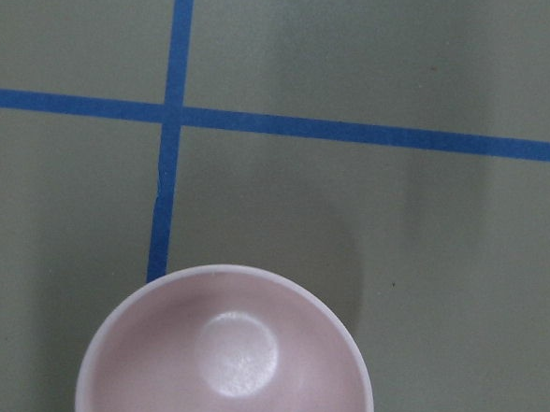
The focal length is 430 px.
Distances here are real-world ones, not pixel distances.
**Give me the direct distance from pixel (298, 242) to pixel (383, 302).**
~55 millimetres

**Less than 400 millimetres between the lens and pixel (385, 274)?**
Yes

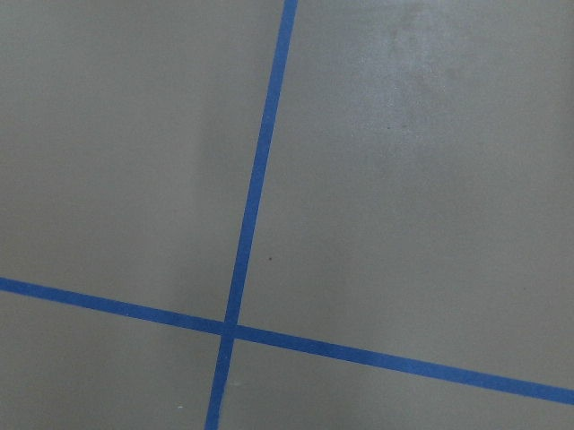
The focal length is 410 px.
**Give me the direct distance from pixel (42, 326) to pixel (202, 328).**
~129 millimetres

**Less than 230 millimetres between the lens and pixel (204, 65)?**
No

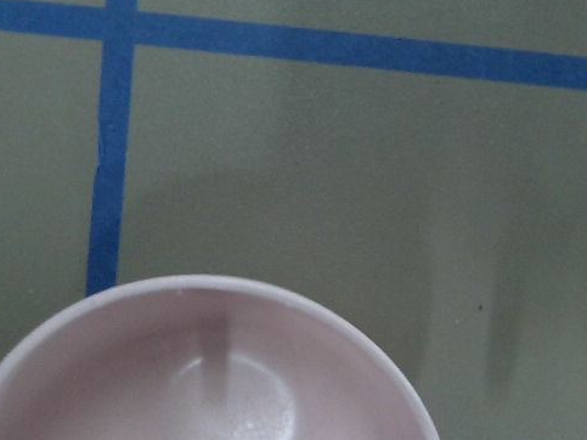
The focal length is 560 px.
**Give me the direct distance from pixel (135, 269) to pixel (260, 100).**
~69 millimetres

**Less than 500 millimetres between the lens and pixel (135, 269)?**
Yes

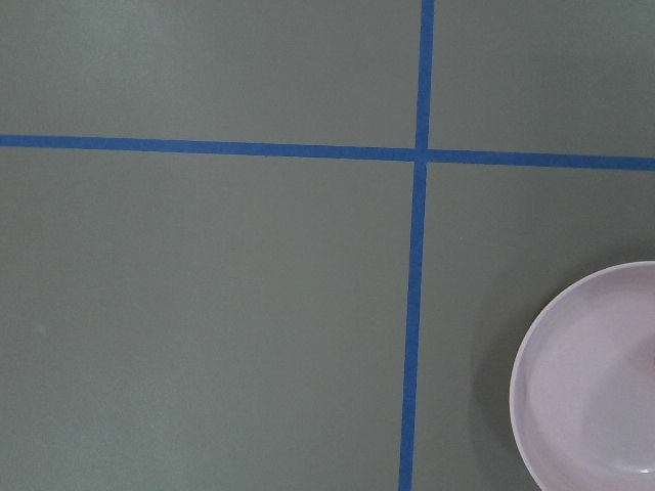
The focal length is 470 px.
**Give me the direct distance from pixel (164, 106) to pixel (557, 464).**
~412 millimetres

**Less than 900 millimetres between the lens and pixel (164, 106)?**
Yes

